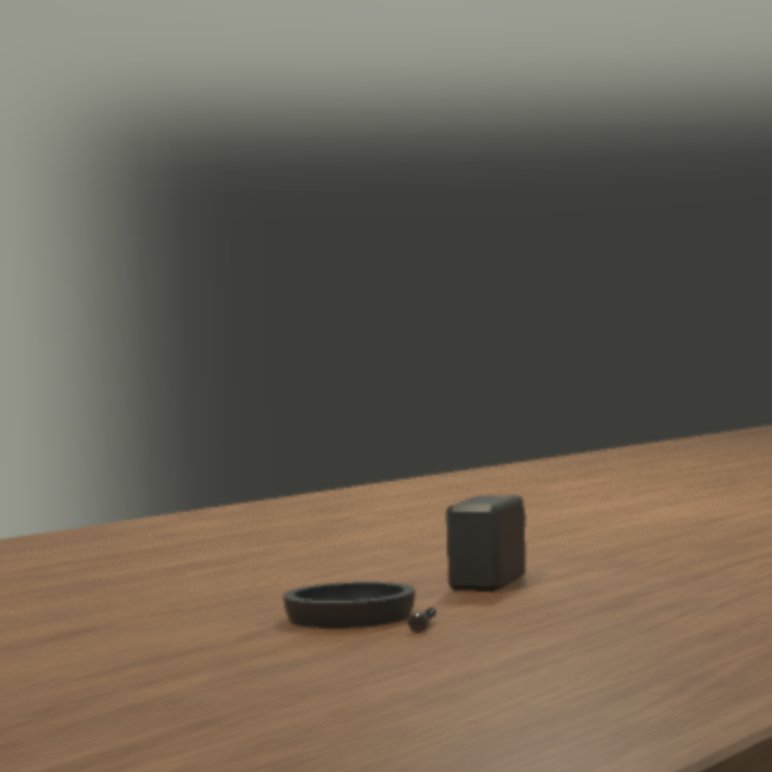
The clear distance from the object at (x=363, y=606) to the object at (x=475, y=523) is 43 millimetres.
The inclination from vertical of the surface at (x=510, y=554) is 0 deg.
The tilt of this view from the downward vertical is 88 deg.
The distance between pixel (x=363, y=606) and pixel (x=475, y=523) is 92 millimetres.
